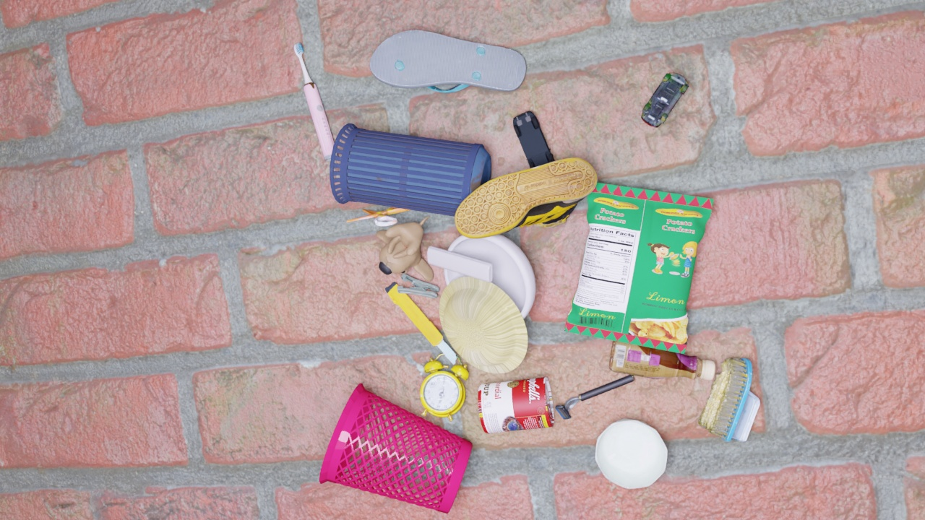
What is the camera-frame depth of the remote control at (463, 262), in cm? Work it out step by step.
Edges: (426, 260), (492, 279)
Actual size across the view: about 11.6 cm
Apparent size = sqrt((492 - 426)^2 + (279 - 260)^2) = 69 px
Focal length: about 660 px
Depth = focal length * actual size / apparent size = 660 * 11.6 / 69 = 111.0 cm
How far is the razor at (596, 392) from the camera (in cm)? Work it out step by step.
Edges: (558, 413), (634, 376)
Actual size across the view: about 14.6 cm
Apparent size = sqrt((634 - 558)^2 + (413 - 376)^2) = 85 px
Depth = focal length * actual size / apparent size = 660 * 14.6 / 85 = 113.4 cm
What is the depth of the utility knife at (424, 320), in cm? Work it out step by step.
Edges: (389, 286), (457, 362)
Actual size across the view: about 18.5 cm
Apparent size = sqrt((457 - 389)^2 + (362 - 286)^2) = 102 px
Depth = focal length * actual size / apparent size = 660 * 18.5 / 102 = 119.7 cm
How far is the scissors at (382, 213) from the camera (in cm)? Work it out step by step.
Edges: (346, 221), (410, 210)
Actual size across the view: about 11.4 cm
Apparent size = sqrt((410 - 346)^2 + (221 - 210)^2) = 65 px
Depth = focal length * actual size / apparent size = 660 * 11.4 / 65 = 115.8 cm
